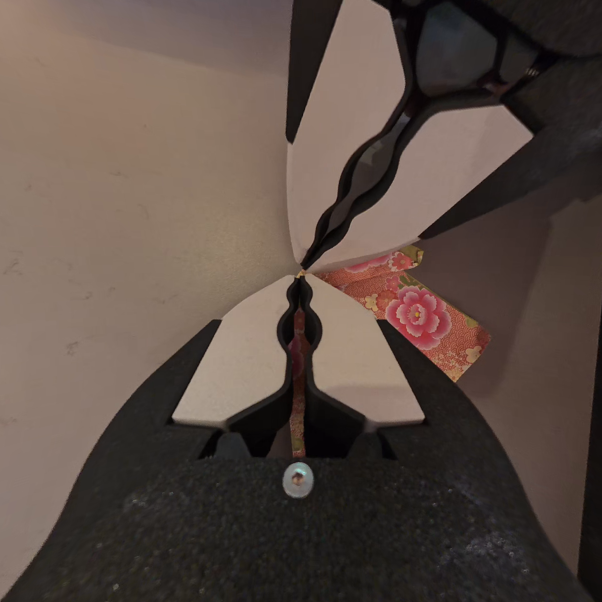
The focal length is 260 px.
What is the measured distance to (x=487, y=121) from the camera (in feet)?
0.233

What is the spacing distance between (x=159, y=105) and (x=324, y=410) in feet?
0.646

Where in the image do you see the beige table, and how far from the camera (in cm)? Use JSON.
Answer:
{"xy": [126, 222], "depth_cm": 14.9}

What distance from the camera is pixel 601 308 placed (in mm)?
152

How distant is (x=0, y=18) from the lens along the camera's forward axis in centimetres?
16.4

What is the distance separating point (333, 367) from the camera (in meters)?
0.077

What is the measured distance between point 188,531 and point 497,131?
11.5 cm

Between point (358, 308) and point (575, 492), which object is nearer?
point (358, 308)

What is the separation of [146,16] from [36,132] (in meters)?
0.101

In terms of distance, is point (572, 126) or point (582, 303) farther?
point (582, 303)

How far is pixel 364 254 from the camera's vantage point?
10.9cm

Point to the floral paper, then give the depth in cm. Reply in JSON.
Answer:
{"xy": [416, 315], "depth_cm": 14.5}

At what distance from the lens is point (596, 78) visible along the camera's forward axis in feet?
0.198

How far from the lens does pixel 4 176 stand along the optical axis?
150 millimetres

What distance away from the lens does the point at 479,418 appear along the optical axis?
6.3 centimetres

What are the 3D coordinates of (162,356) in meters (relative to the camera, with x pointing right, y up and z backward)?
(-0.073, -0.029, -0.140)

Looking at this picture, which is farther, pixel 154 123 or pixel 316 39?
pixel 154 123

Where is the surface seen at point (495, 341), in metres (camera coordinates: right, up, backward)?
(0.108, -0.023, -0.144)

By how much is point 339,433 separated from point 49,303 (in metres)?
0.166
